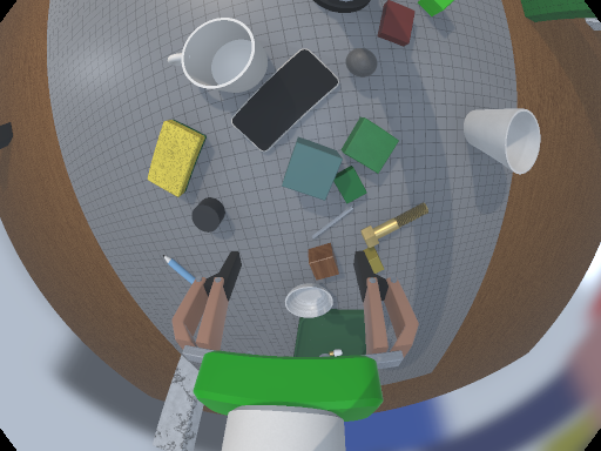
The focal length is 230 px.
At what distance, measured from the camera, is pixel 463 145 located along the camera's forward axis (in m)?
0.282

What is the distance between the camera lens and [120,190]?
329mm

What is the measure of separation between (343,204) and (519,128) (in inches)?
12.28

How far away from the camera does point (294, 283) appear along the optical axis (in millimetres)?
423

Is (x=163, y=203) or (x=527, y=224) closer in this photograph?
(x=163, y=203)

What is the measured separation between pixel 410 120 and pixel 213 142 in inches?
11.27

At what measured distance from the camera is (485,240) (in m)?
0.371

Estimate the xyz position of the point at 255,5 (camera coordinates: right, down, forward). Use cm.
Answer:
(-6.1, -29.5, 19.5)

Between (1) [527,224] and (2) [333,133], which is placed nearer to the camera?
(2) [333,133]

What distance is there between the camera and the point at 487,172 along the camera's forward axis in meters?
0.300

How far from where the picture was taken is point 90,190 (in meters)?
0.326

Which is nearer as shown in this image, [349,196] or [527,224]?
[349,196]

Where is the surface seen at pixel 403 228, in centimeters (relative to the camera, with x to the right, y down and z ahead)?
(17.6, 0.5, 36.0)

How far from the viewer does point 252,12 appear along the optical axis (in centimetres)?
20.1

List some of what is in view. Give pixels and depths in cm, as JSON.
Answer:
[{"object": "cube", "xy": [323, 261], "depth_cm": 34.5}, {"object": "cap", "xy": [208, 214], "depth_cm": 31.9}, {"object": "bolt", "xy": [392, 224], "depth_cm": 33.0}, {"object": "phone", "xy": [284, 99], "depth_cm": 25.9}, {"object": "block", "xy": [311, 168], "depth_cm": 25.7}]

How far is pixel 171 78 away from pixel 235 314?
0.482 metres

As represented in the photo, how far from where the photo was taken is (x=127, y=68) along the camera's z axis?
0.223 meters

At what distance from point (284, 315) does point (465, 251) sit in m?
0.419
